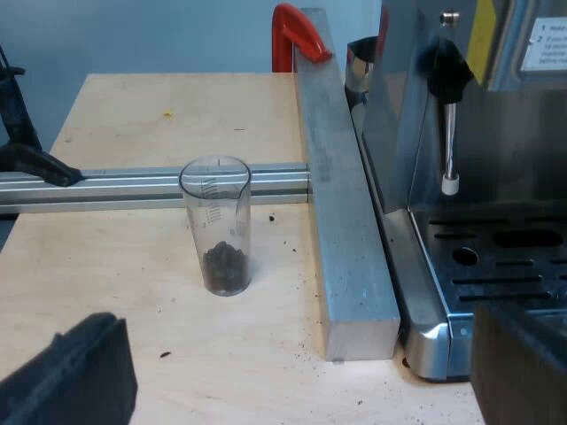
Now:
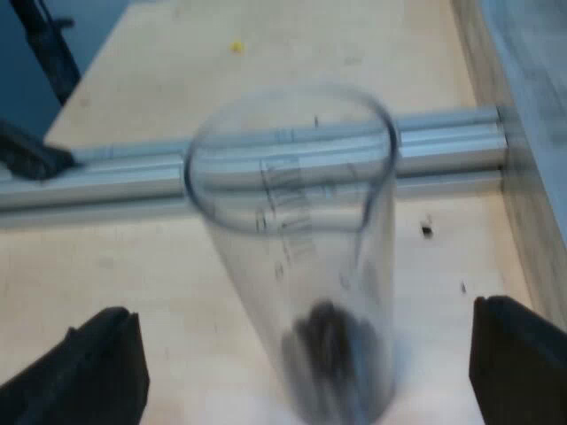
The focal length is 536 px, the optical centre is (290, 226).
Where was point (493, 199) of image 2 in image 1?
[303, 206]
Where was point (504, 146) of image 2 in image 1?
[307, 182]
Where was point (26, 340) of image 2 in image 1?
[62, 265]
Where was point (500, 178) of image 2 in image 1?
[306, 197]
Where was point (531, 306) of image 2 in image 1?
[312, 252]
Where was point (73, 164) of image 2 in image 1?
[82, 178]
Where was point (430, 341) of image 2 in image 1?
[268, 263]
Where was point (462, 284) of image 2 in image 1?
[284, 241]
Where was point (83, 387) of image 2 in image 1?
on the gripper
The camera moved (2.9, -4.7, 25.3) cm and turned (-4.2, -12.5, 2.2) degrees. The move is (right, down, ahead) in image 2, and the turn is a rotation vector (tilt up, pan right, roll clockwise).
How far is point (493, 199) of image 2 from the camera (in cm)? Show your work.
Same point in image 1: (303, 206)
Lens distortion: small
Corrected for the turn = (303, 206) rotated by (4.2, 12.5, -2.2) degrees = (421, 162)
Disparity in x = 421 - 493 = -72 px
Pixels from centre = 421 - 290 = 131 px
Depth = (focal length * move right - pixels from centre * move ahead) / disparity = (536 * 2.9 - 131 * 25.3) / (-72) = (1554.4 - 3314.3) / (-72) = -1759.9 / (-72) = 24.4 cm
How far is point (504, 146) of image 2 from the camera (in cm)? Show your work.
Same point in image 1: (307, 182)
Lens distortion: small
Corrected for the turn = (307, 182) rotated by (4.2, 12.5, -2.2) degrees = (425, 137)
Disparity in x = 425 - 504 = -79 px
Pixels from centre = 425 - 290 = 135 px
Depth = (focal length * move right - pixels from centre * move ahead) / disparity = (536 * 2.9 - 135 * 25.3) / (-79) = (1554.4 - 3415.5) / (-79) = -1861.1 / (-79) = 23.6 cm
